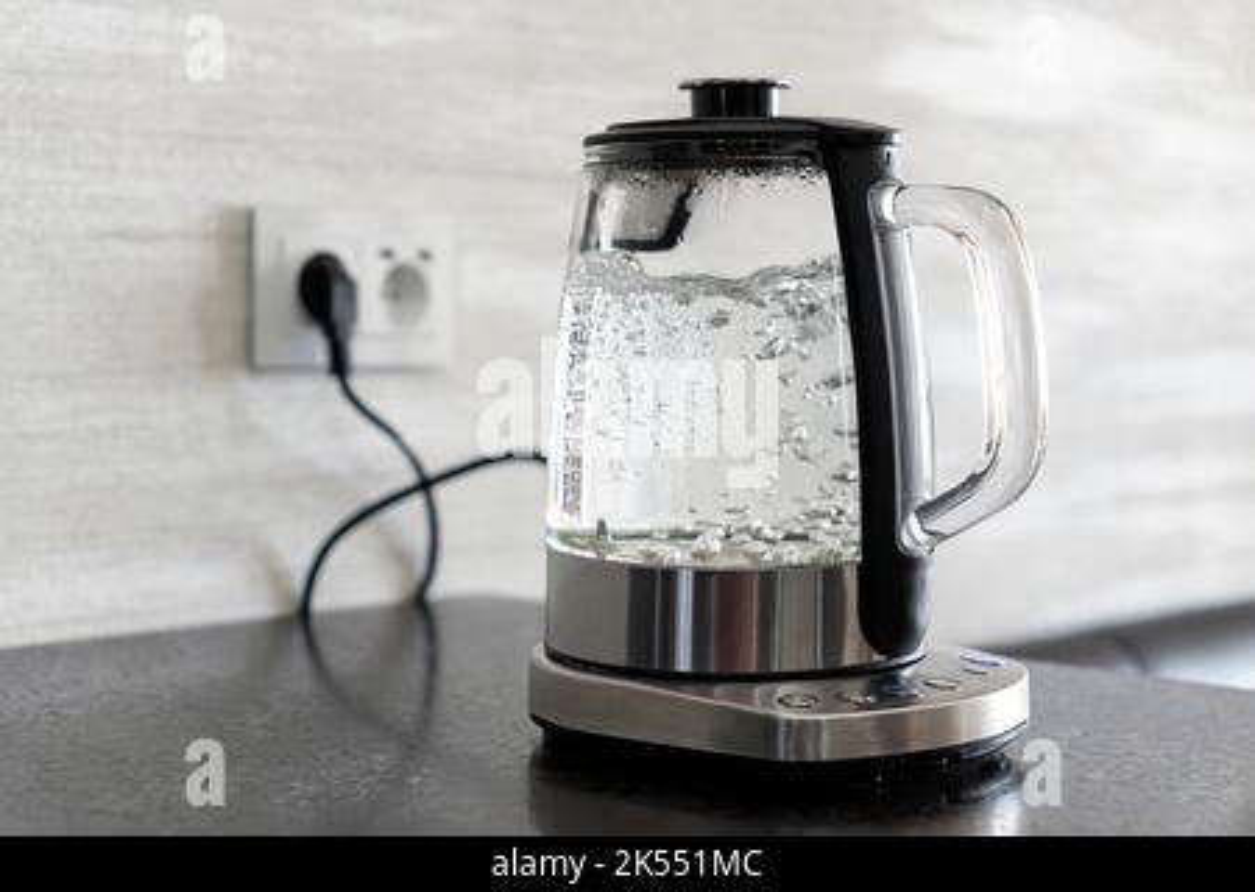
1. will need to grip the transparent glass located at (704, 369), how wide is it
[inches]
Edge to edge, the transparent glass located at (704, 369) spans 4.4 inches.
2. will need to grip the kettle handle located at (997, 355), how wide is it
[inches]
Edge to edge, the kettle handle located at (997, 355) spans 1.9 inches.
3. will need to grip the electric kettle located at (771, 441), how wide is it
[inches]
Edge to edge, the electric kettle located at (771, 441) spans 7.2 inches.
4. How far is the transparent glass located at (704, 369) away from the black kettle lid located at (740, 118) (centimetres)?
Taking depth into account, the transparent glass located at (704, 369) and the black kettle lid located at (740, 118) are 9.6 centimetres apart.
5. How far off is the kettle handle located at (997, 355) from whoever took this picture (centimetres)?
The z-distance from the camera to the kettle handle located at (997, 355) is 106.0 centimetres.
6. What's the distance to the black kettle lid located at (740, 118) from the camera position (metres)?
Measured from the camera, the black kettle lid located at (740, 118) is 1.043 metres away.
